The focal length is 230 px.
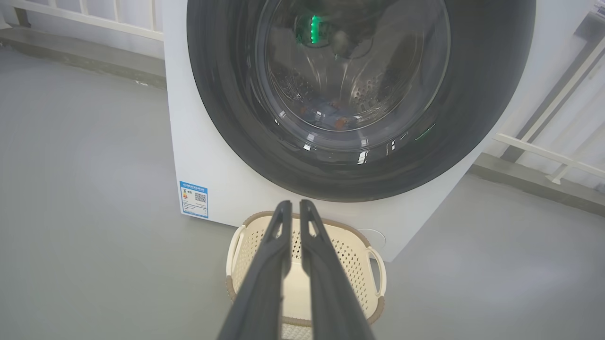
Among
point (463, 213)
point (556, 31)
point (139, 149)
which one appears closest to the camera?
point (556, 31)

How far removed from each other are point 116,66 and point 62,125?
46.9 centimetres

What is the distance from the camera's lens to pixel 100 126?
32.62 inches

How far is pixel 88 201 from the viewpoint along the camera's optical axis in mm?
578

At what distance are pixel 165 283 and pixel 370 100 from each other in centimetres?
54.6

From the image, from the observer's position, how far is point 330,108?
0.43 m

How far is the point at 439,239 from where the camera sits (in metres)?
0.82

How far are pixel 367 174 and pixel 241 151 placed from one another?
0.24 meters

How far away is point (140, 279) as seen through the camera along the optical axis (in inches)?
18.40

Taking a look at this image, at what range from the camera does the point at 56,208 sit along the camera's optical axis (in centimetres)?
53.7

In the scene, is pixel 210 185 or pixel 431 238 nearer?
pixel 210 185

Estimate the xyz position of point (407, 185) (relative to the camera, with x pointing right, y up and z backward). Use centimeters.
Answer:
(19.2, -0.9, -42.8)

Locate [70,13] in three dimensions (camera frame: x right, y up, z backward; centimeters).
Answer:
(-113.1, 81.7, -103.6)

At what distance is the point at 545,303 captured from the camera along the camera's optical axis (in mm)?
692

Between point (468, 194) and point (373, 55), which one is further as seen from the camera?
point (468, 194)

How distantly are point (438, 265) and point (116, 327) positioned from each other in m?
0.82

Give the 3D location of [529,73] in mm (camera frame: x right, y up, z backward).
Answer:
(348, 166, -339)

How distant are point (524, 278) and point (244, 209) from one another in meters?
0.96

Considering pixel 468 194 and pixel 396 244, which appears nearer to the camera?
pixel 396 244

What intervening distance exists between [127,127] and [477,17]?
1067mm

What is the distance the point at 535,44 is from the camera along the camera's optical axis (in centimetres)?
31.7

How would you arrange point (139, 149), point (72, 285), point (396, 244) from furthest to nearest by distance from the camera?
point (139, 149)
point (396, 244)
point (72, 285)

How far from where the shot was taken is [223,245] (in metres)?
0.58
